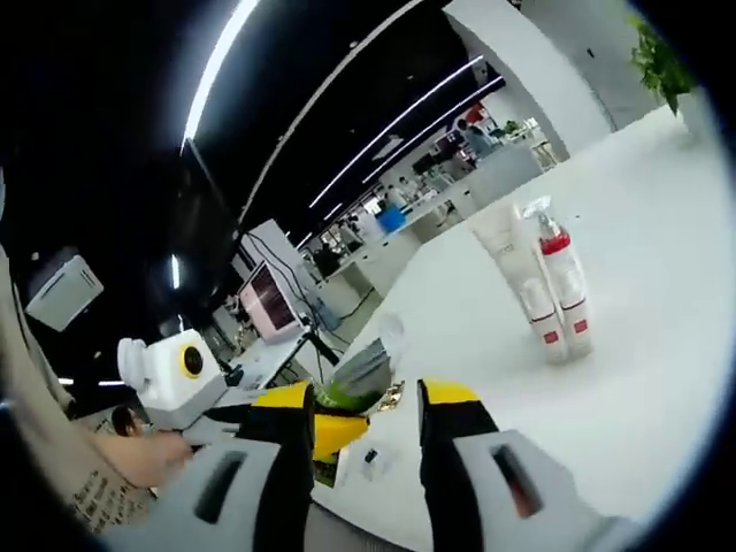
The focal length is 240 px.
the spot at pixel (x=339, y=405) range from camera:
13 centimetres.
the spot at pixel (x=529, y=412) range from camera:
18 centimetres.
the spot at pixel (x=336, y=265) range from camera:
392 centimetres.
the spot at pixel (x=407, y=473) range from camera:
22 centimetres.
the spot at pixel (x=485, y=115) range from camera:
419 centimetres.
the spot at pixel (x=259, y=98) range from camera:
179 centimetres.
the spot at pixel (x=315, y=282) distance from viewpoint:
406 centimetres.
